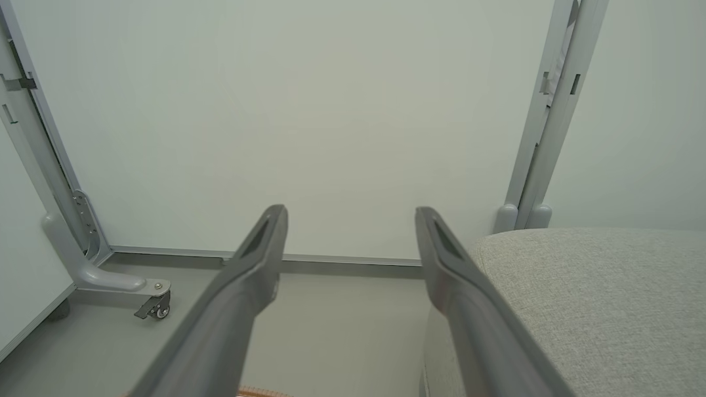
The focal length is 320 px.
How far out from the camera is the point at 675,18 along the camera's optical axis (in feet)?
1.67

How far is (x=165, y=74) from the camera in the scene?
23.00 inches

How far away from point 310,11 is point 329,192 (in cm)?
34.8

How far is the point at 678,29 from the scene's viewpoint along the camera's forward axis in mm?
514

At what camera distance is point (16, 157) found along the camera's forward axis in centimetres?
53.5

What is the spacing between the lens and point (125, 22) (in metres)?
0.54

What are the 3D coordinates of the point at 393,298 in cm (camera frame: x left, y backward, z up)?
(-9.4, -76.7, -23.4)

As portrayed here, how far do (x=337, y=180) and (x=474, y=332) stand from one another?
2.025ft

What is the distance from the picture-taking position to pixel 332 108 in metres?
0.61

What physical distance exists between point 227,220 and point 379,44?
50.6 cm

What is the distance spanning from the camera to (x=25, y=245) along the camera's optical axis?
563mm

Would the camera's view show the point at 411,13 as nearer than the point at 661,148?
Yes

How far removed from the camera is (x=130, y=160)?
0.68 meters

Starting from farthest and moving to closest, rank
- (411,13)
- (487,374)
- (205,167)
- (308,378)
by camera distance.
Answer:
(205,167), (308,378), (411,13), (487,374)

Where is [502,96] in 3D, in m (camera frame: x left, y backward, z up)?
(-0.273, -0.588, 0.185)

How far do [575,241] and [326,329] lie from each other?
1.625 ft

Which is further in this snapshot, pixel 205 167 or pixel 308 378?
pixel 205 167

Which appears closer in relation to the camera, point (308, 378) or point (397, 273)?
point (308, 378)

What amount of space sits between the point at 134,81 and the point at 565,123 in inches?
32.45

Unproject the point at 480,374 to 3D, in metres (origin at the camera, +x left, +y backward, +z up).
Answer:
(-0.025, -0.064, -0.034)

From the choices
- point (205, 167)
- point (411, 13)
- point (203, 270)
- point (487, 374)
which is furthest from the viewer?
point (203, 270)

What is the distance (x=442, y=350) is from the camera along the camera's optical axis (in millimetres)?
392

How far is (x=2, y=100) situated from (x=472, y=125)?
2.768ft
